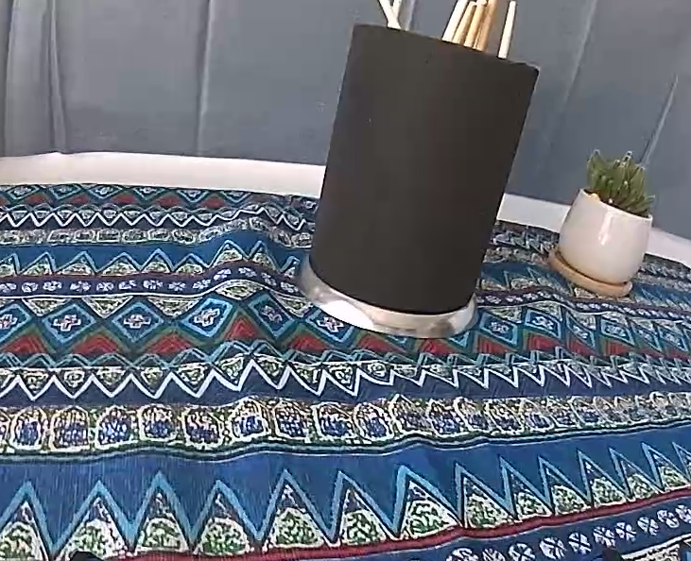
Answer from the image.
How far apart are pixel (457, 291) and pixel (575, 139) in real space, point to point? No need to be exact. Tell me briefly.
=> Just about 43 cm.
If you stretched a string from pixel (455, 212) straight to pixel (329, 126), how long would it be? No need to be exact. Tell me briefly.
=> Looks like 33 cm.
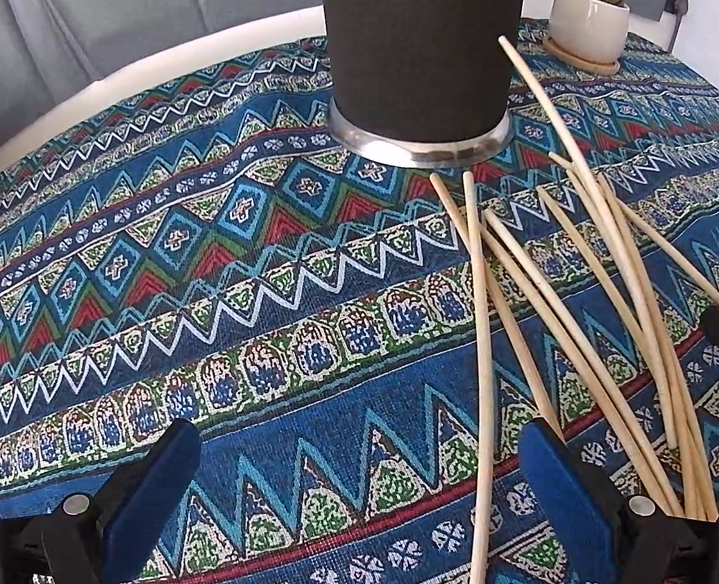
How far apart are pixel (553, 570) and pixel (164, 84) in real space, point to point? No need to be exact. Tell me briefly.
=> Just about 43 cm.
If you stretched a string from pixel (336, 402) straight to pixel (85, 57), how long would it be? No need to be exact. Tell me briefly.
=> Looks like 48 cm.
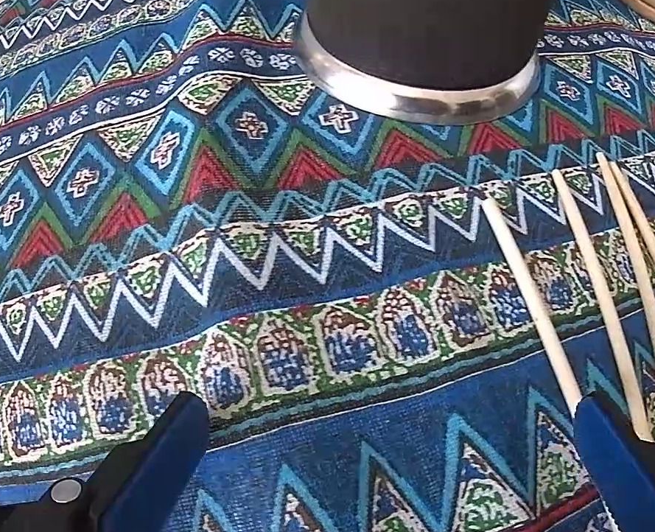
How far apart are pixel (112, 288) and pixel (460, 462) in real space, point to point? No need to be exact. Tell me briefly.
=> Just about 12 cm.
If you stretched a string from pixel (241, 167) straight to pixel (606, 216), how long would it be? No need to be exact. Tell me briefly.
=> Looks like 14 cm.
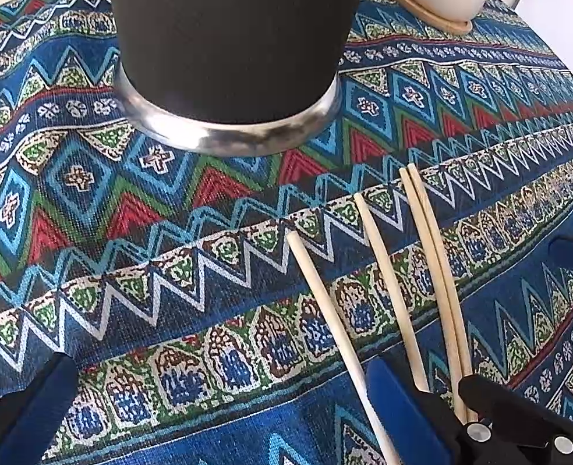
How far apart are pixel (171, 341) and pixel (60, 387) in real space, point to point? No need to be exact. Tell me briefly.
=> Just about 4 cm.
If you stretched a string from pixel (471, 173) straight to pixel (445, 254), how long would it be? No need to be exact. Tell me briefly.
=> Looks like 6 cm.
